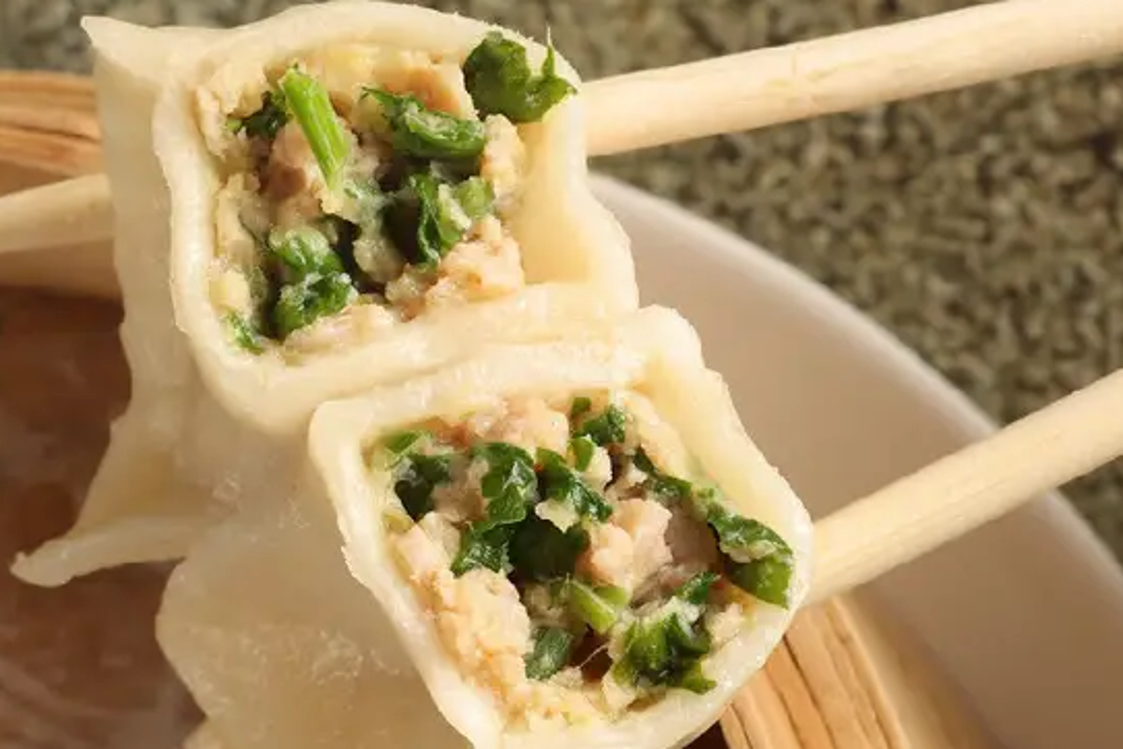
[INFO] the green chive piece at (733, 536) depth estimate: 21.5 centimetres
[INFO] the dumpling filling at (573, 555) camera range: 21.6 centimetres
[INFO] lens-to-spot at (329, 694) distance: 24.2 centimetres
